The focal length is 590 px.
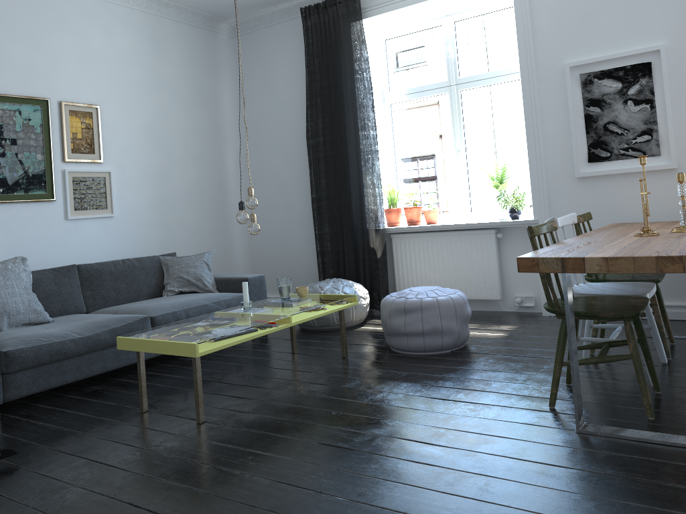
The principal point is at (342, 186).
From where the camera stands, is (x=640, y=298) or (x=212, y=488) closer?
(x=212, y=488)

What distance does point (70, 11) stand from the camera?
16.2ft

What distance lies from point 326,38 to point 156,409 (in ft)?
12.3

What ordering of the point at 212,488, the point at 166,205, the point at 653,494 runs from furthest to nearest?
the point at 166,205
the point at 212,488
the point at 653,494

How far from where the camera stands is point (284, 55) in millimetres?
6171

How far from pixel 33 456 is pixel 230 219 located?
380 centimetres

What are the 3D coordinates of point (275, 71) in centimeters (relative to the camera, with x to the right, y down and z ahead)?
(-72, -122, 624)

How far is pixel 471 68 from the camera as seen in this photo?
554 cm

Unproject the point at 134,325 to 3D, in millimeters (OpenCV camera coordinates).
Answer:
(-1347, 900, 3819)

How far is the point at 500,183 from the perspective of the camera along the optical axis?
5189mm

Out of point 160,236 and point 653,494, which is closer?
point 653,494

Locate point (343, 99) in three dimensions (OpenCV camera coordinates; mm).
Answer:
(3, -831, 5607)

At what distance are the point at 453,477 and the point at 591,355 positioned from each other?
5.77 ft

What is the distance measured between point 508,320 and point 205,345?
8.67 feet

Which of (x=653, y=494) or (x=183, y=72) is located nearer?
(x=653, y=494)

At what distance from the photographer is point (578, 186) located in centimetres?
456

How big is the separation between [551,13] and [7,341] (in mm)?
4382

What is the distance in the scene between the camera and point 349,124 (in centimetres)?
555

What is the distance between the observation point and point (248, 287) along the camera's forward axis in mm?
4763

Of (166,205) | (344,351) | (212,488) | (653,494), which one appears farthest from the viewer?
(166,205)

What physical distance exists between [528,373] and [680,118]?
2.25 m

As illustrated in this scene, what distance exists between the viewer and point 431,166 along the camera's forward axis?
5780 millimetres

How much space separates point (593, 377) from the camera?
305 cm
